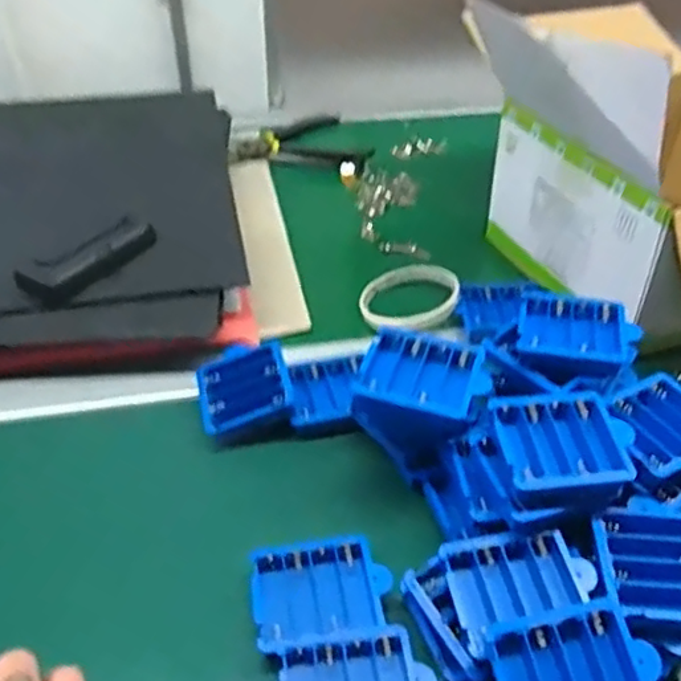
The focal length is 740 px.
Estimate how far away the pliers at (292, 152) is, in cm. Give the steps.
Opposite edges: (234, 134), (372, 155)
Actual span across the view ≈ 15.7 cm
Apparent span = √((372 - 234)² + (155 - 134)²) = 140 px
Distance from the camera = focal length × actual span / apparent span = 740 × 15.7 / 140 = 83.0 cm
